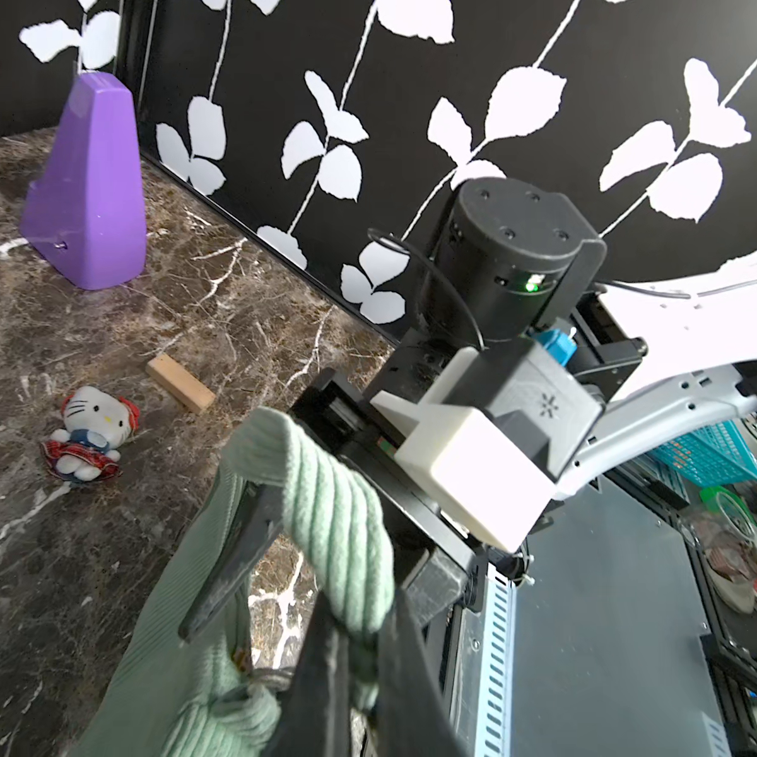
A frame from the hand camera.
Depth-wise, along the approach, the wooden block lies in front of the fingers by 0.35 metres.
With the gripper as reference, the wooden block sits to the left.
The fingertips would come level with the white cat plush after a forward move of 0.23 metres.
